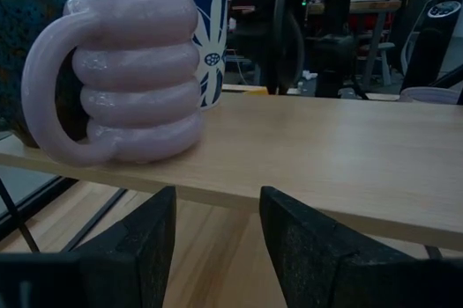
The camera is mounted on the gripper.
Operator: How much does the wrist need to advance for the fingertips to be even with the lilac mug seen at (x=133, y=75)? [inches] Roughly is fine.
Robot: 3 in
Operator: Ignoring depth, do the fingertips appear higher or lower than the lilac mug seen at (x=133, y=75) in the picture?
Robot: lower
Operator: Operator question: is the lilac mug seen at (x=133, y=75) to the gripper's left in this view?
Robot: yes
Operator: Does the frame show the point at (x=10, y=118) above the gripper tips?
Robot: yes
